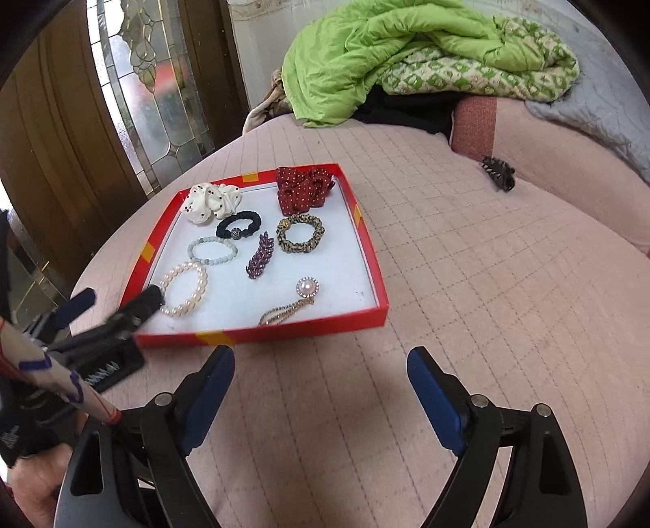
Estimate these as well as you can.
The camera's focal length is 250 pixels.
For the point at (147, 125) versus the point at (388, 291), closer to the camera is the point at (388, 291).
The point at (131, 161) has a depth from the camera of 583 mm.
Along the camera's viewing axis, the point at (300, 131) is 527 mm out.
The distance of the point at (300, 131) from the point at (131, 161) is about 588 mm.
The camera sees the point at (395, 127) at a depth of 500 mm.
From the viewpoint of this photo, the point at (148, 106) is 541 mm away.
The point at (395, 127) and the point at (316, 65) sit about 262 mm from each other.
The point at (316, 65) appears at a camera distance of 454 mm.
